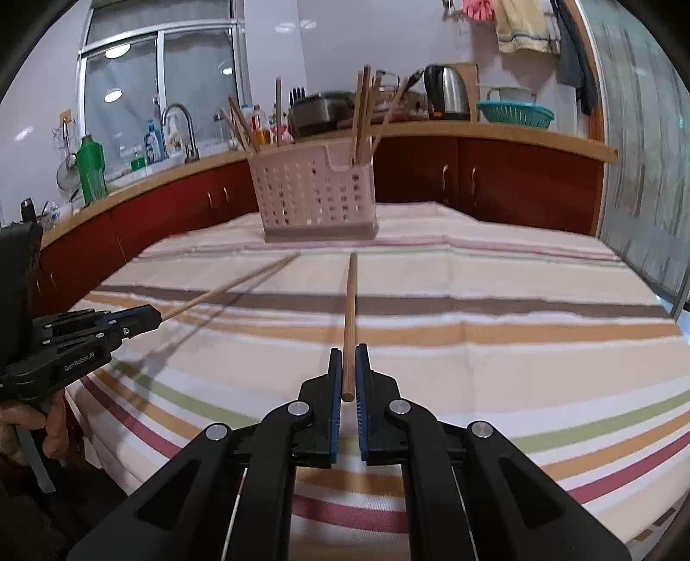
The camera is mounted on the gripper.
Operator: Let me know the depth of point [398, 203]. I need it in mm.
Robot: 782 millimeters.
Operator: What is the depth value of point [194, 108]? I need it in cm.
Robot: 114.4 centimeters.
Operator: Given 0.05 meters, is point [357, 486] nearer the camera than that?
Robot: No.
